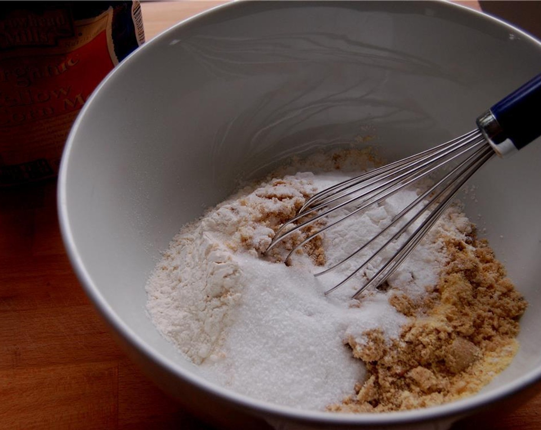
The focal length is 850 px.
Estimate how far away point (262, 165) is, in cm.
52.9
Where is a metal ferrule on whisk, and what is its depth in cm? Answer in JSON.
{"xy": [495, 134], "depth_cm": 39.0}
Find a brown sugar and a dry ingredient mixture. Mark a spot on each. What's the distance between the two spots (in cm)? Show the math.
Brown sugar: at (443, 337), depth ≈ 42.3 cm
Dry ingredient mixture: at (332, 330), depth ≈ 42.4 cm
Difference in the image plane ≈ 5.5 cm
Depth difference = 42.4 - 42.3 = 0.1 cm
Straight-line distance = √(difference in the image plane² + depth difference²) = √(5.5² + 0.1²) = 5.5 cm
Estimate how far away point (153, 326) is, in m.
0.427
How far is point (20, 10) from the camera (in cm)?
44.2
